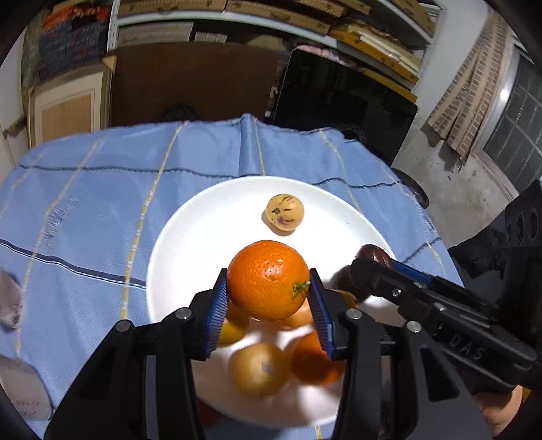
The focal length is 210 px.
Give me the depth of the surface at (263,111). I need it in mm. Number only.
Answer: 1011
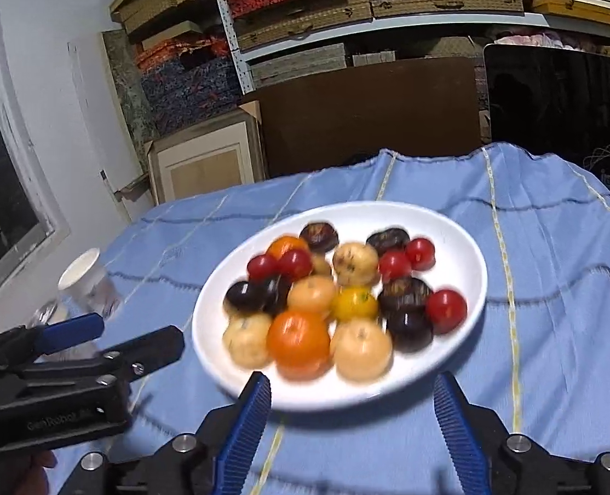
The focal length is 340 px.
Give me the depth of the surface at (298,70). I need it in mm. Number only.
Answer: 1213
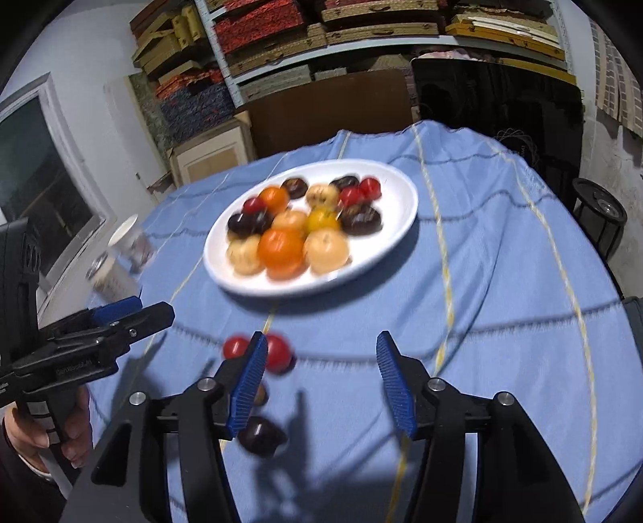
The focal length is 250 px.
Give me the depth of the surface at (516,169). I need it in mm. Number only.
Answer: 260
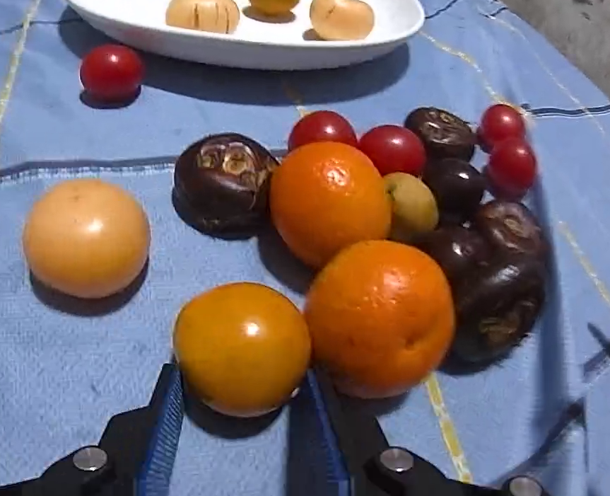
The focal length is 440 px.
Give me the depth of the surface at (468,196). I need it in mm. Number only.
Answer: 177
